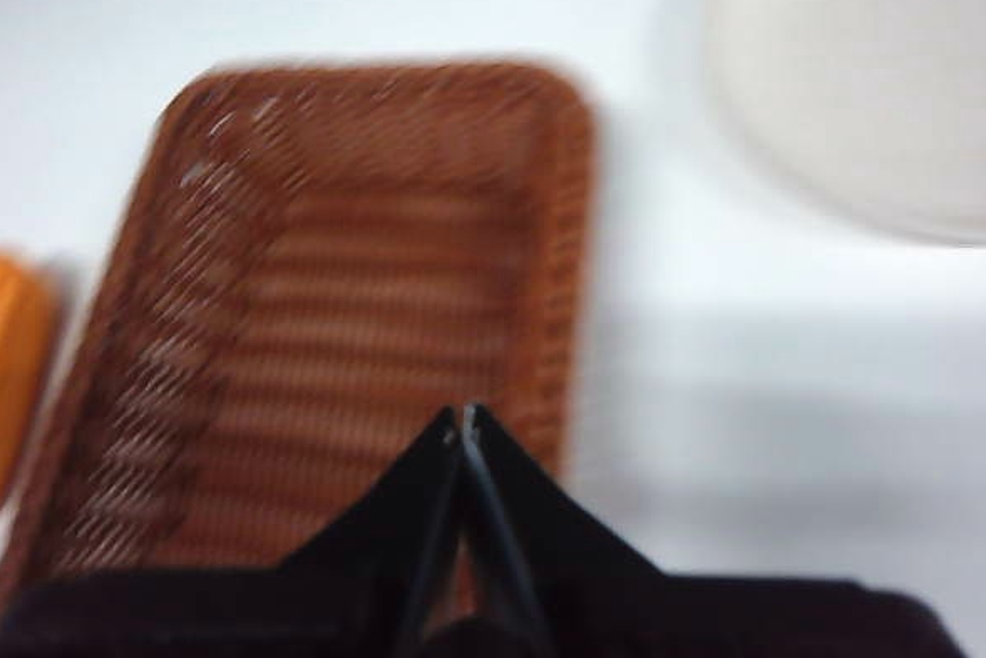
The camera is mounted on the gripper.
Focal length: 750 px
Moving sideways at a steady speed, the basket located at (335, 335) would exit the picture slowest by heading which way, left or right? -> Right.
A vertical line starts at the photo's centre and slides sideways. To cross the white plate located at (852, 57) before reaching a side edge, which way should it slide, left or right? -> Right.
